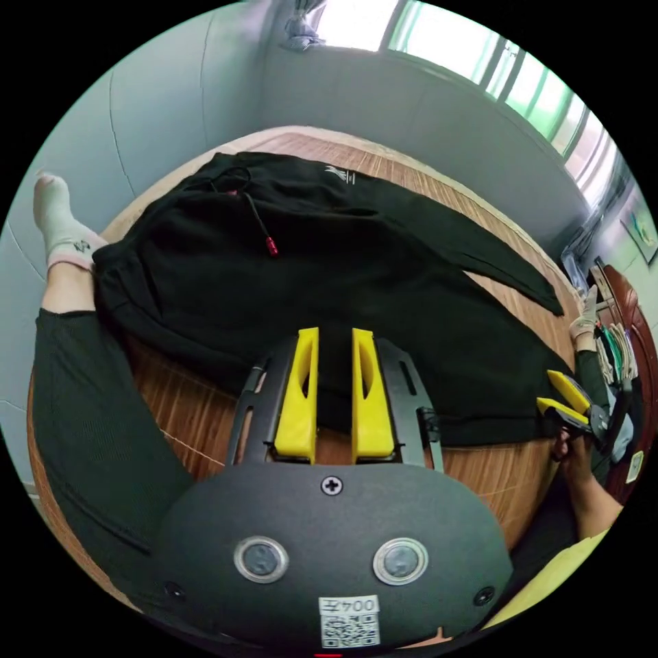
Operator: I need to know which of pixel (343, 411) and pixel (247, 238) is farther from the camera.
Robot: Pixel (247, 238)
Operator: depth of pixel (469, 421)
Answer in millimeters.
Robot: Around 186 mm
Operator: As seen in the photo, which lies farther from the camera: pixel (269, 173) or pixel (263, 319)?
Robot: Pixel (269, 173)
